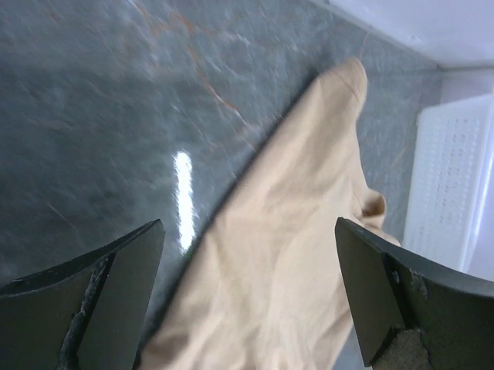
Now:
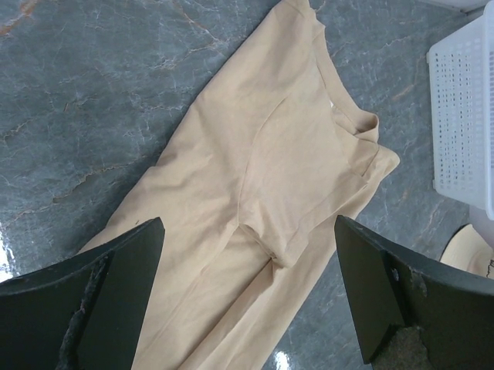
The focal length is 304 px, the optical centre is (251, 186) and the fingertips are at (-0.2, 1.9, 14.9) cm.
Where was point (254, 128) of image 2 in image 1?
[277, 246]
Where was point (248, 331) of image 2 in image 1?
out of view
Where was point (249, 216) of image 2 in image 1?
out of view
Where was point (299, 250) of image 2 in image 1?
out of view
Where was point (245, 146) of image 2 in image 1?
[266, 274]
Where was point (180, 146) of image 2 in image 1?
[192, 314]
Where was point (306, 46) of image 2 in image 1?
[352, 137]
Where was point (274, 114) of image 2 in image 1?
[303, 226]
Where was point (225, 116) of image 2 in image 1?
[249, 237]
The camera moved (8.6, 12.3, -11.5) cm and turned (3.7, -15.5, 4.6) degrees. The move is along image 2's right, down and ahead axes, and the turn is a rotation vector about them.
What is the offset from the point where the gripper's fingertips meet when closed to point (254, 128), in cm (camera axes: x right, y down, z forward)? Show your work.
In image 1: (277, 246)
Lens distortion: small
Without the rotation = (277, 246) rotated by (-3.7, 15.5, -4.6) degrees = (371, 265)
Shift in y = 265 - 128 = 137 px
Pixels from centre = 265 - 186 = 79 px
Depth = (focal length · move down - pixels from centre · move ahead) / shift = (304 · 12.3 - 79 · (-11.5)) / 137 = (3739.2 - (-908.5)) / 137 = 4647.7 / 137 = 33.9 cm
Right of the camera = (x - centre x) · depth / focal length = (254 - 251) · 33.9 / 304 = 0.3 cm
Down from the camera = (y - centre y) · depth / focal length = (128 - 186) · 33.9 / 304 = -6.5 cm
From the fingertips = (right, down, depth) - fingertips = (0.3, -6.5, 33.9) - (-0.2, 1.9, 14.9) = (0.5, -8.4, 19.0) cm
Is that point where the fingertips would close? no
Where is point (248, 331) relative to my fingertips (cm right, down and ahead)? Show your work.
In image 1: out of view, so can't triangulate
Estimated depth ≈ 34.6 cm
Right of the camera ≈ -0.3 cm
Down from the camera ≈ 16.8 cm
From the fingertips = (right, down, depth) - fingertips = (-0.3, 16.8, 34.6) - (-0.2, 1.9, 14.9) = (-0.1, 14.9, 19.7) cm
Is that point where the fingertips would close? no
